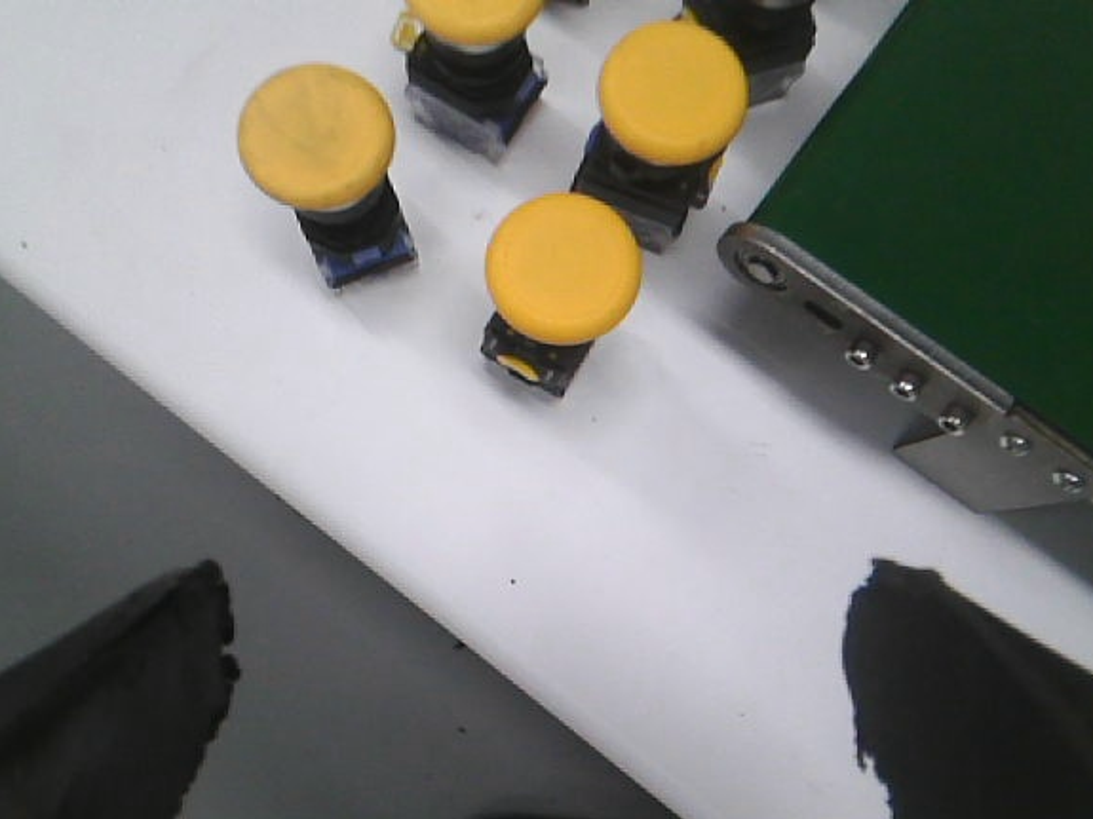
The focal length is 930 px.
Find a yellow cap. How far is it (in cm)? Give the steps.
Position in the image: (318, 132)
Endpoints: (238, 136), (394, 136)
Span in the image = 394 - 238 = 156 px
True span: about 3.7 cm
Distance = focal length * true span / span in the image = 930 * 3.7 / 156 = 22.1 cm
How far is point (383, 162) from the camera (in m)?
0.230
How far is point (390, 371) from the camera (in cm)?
29.2
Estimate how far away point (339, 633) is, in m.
1.013
